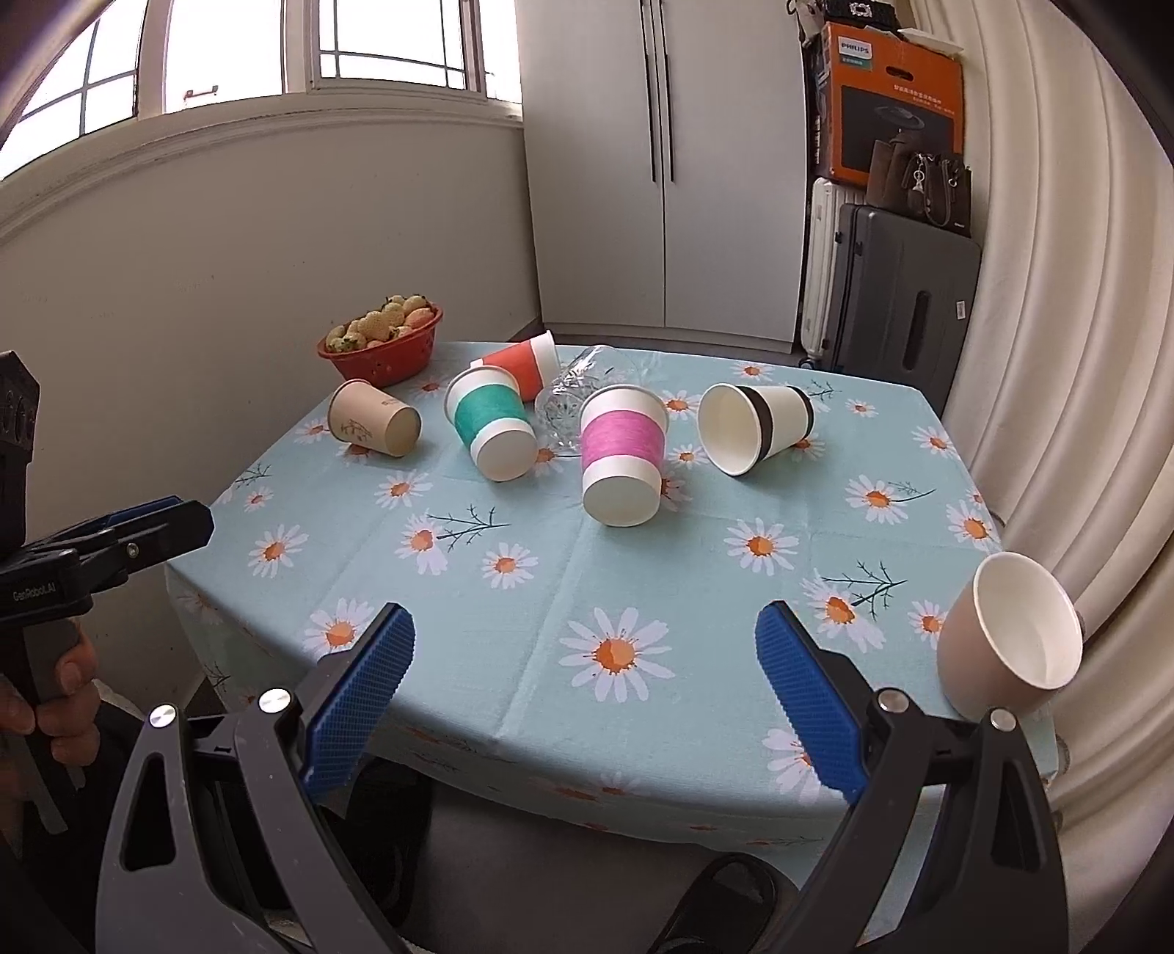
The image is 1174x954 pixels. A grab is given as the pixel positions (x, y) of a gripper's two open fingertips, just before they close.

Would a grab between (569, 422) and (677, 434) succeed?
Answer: Yes

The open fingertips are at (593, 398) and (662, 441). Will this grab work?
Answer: No

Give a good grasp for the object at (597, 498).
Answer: [[569, 454], [677, 453]]

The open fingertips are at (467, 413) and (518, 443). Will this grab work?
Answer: No

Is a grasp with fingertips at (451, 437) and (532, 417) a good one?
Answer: Yes

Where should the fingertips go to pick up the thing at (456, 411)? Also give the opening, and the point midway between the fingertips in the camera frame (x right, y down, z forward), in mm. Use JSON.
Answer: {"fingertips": [[445, 428], [534, 418]], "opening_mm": 82, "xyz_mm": [-82, -58, 391]}

